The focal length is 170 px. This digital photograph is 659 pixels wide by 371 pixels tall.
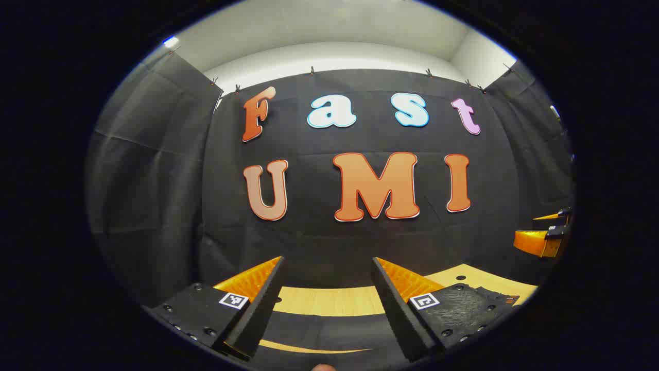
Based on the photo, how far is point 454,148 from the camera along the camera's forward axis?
552mm

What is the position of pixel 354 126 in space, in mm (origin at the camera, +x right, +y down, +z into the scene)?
(121, -335, 721)

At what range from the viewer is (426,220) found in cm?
59.8

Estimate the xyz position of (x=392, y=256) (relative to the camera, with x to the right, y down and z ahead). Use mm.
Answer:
(292, 350, 657)

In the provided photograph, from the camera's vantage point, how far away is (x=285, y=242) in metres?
0.743

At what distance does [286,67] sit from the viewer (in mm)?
822

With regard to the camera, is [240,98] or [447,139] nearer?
[447,139]

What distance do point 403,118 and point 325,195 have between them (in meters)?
0.547

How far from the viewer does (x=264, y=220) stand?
0.759m

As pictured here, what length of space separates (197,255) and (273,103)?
1.207 meters

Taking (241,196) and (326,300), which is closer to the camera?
(326,300)

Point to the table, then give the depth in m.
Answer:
(324, 301), 0.556 m

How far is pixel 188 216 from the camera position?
29.26 inches

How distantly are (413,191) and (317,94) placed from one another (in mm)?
746

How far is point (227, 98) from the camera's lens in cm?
87.1

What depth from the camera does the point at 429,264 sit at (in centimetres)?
58.0

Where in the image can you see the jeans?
(319, 327)

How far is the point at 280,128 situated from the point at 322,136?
0.230 m
